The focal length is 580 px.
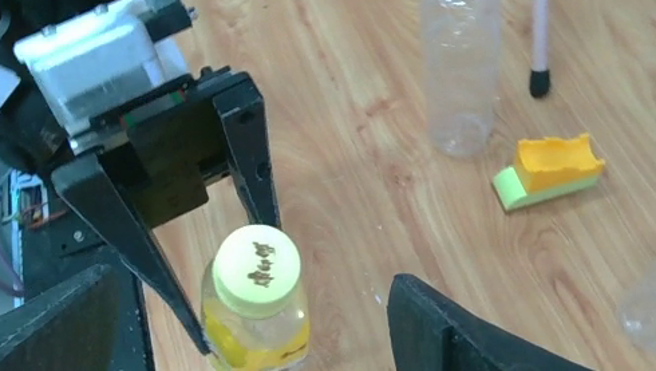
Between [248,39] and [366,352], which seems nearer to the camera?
[366,352]

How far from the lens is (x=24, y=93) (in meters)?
0.492

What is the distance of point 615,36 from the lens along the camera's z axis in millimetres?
617

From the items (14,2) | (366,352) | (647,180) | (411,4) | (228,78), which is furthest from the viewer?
(411,4)

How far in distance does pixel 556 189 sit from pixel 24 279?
0.521 metres

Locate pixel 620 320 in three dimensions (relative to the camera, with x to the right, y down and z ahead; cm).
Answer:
(22.9, 10.7, 47.0)

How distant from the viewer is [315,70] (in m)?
0.655

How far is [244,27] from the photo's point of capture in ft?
2.321

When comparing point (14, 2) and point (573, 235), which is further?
point (573, 235)

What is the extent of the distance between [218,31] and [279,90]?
0.132 m

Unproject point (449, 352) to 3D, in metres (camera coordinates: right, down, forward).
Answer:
(0.020, 0.028, 0.097)

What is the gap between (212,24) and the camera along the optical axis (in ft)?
2.355

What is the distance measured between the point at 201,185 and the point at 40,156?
10.93 inches

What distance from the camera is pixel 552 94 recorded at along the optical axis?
1.944 feet

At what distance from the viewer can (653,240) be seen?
0.504m

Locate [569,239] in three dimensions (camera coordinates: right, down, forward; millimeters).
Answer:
(207, 47, 515)

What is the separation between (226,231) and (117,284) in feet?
0.400

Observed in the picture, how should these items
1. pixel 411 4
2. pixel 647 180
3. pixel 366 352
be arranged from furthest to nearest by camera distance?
pixel 411 4
pixel 647 180
pixel 366 352

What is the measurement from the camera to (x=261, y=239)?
198mm

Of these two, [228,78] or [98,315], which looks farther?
[228,78]

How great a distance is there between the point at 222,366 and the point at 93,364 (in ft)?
0.512

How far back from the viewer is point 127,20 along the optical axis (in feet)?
0.629

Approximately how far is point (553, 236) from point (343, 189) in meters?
0.193
